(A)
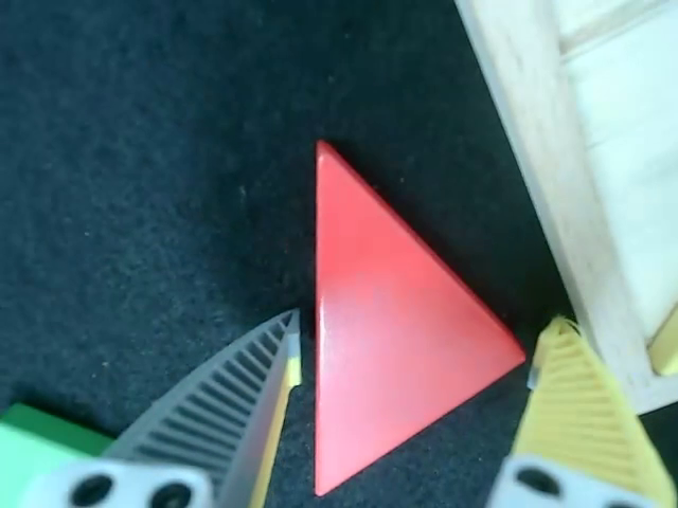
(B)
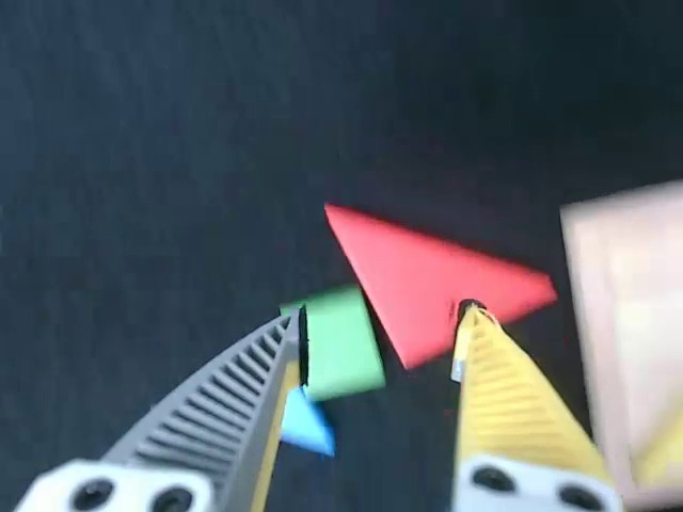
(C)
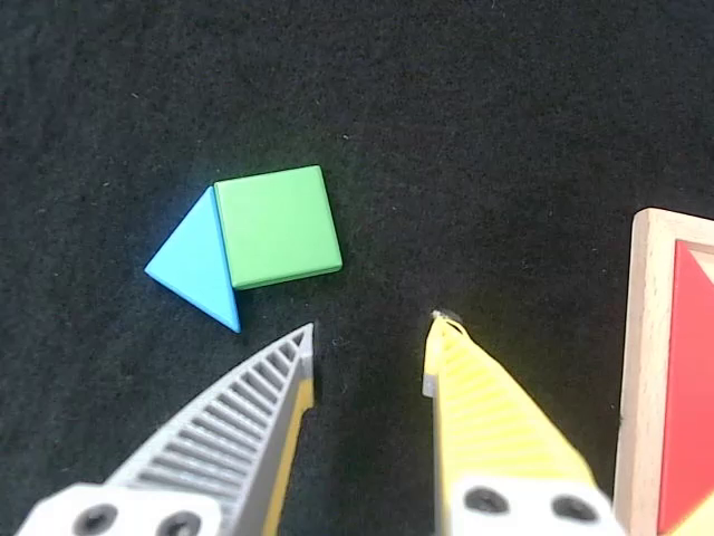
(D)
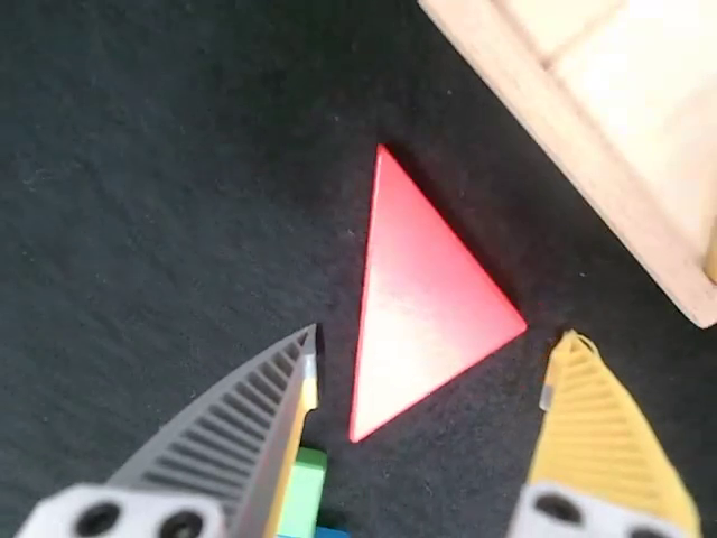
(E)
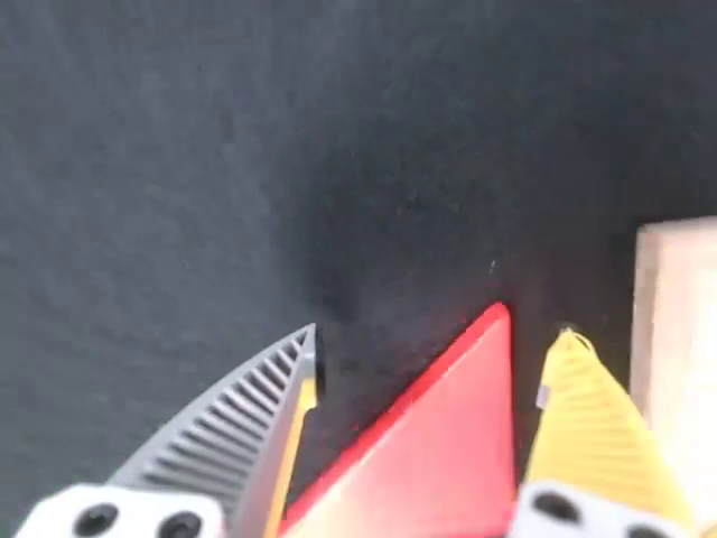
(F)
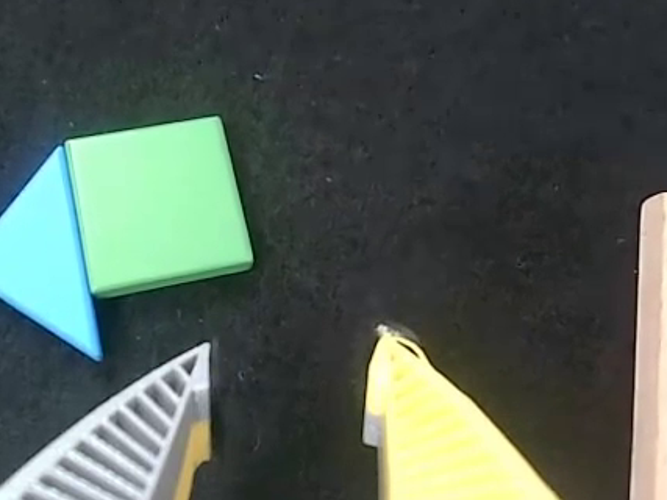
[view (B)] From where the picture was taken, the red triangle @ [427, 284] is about 19 cm away.
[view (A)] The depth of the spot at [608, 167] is 9 cm.
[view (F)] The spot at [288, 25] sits 18 cm from the camera.
